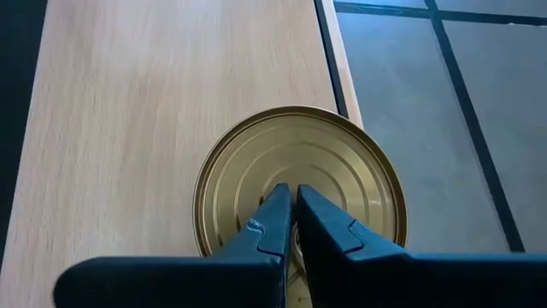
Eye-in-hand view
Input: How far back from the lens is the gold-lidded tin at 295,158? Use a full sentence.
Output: The gold-lidded tin at 295,158 is at a depth of 11.7 cm.
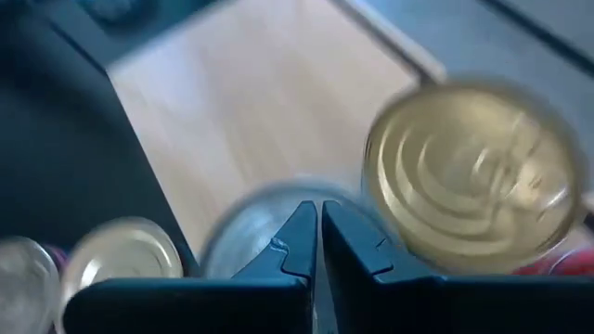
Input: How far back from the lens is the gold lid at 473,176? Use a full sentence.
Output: The gold lid at 473,176 is at a depth of 12.1 cm.
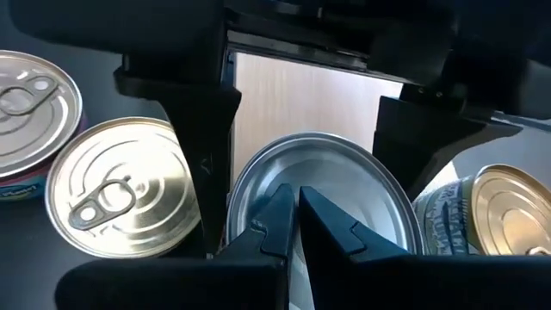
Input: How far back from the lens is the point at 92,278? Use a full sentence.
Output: The point at 92,278 is at a depth of 3.3 cm.
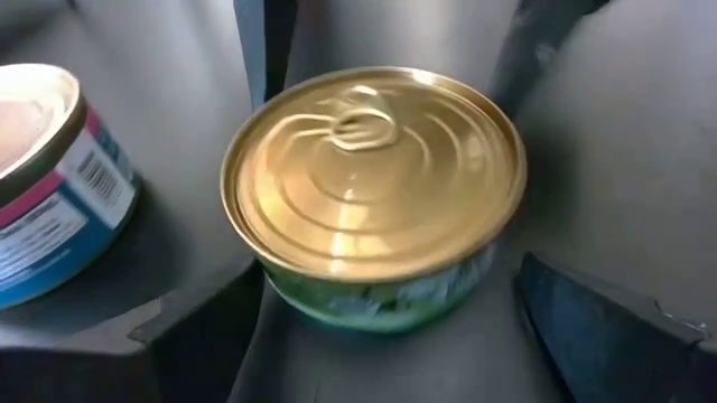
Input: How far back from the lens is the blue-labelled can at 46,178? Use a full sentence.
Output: The blue-labelled can at 46,178 is at a depth of 10.3 cm.
